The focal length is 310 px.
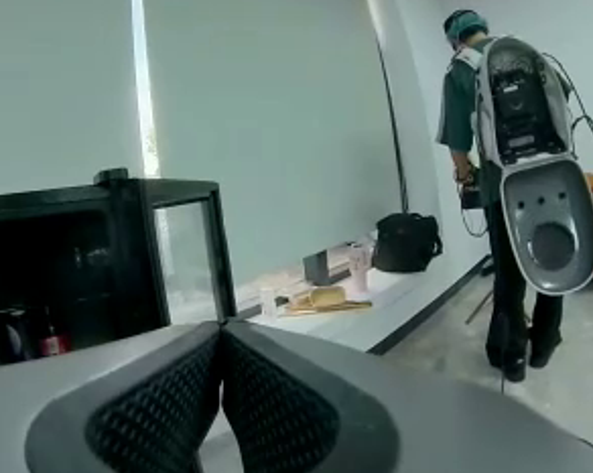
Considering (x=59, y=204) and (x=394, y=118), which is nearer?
(x=59, y=204)

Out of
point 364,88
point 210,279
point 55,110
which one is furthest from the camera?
point 364,88

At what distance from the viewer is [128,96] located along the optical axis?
0.951 metres

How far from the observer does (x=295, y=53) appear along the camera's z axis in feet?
4.772

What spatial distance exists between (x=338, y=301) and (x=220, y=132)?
0.945 m

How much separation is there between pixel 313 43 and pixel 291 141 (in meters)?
0.638

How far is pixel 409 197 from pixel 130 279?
2.131m

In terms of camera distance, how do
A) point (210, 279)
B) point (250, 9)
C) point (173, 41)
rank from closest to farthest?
1. point (210, 279)
2. point (173, 41)
3. point (250, 9)

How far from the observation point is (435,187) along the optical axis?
205.9 cm

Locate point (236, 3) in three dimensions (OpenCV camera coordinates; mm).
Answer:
(-249, -1125, 1192)

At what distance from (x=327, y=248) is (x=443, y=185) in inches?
40.13

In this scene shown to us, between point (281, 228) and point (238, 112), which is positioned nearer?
point (238, 112)

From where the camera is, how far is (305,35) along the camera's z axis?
4.923ft

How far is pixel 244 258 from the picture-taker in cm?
134.2

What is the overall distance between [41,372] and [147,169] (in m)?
1.124

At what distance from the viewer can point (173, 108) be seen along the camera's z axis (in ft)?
3.485

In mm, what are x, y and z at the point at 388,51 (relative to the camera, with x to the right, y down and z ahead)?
(723, -1283, 1968)

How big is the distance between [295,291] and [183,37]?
4.332ft

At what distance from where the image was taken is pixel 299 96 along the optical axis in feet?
4.889

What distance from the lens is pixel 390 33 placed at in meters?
1.908

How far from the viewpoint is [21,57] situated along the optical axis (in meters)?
0.668

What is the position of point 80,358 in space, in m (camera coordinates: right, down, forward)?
(-0.062, 0.040, 0.078)

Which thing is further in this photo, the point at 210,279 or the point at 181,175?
the point at 181,175
